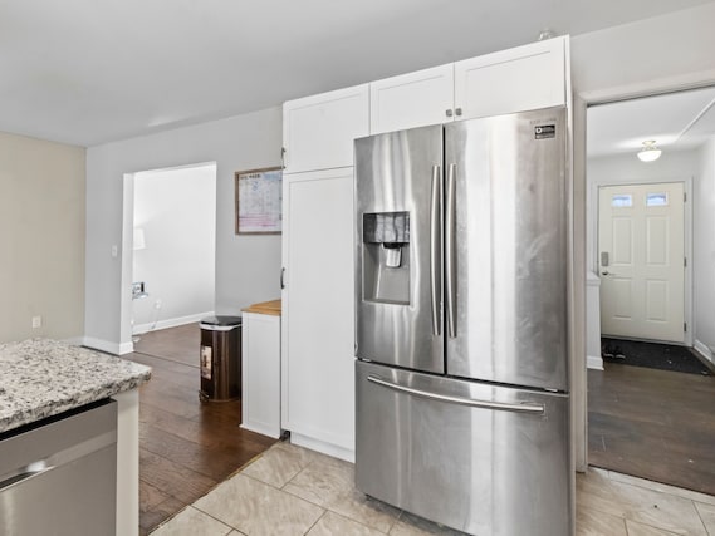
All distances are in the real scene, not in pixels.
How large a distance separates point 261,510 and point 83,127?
4.11 m

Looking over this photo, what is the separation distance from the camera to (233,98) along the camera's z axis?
313 cm

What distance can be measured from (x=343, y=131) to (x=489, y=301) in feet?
4.33

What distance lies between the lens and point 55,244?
14.5 feet

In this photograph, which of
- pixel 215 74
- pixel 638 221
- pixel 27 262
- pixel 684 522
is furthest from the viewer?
pixel 638 221

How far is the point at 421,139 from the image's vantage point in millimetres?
1732

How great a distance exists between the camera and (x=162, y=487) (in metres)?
2.02

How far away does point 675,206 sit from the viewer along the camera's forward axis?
4.95 meters

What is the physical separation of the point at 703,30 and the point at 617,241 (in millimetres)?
3855

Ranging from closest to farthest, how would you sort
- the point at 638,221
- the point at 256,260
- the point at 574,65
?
the point at 574,65 → the point at 256,260 → the point at 638,221

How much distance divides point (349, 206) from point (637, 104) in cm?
294

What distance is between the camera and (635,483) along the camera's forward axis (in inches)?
83.0

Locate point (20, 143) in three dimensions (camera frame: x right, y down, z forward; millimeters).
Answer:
(-3748, -1383, 4085)

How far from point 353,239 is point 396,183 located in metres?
0.47

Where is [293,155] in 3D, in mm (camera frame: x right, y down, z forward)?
(-415, -729, 2409)

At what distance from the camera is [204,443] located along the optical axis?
2.48m

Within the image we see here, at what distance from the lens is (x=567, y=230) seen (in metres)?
1.48

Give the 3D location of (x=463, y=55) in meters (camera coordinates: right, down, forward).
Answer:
(0.69, -1.40, 2.49)

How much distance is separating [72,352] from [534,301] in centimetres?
172

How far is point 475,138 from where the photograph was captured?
161cm

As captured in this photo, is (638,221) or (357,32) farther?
(638,221)

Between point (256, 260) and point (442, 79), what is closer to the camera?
point (442, 79)

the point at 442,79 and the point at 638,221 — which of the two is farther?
the point at 638,221
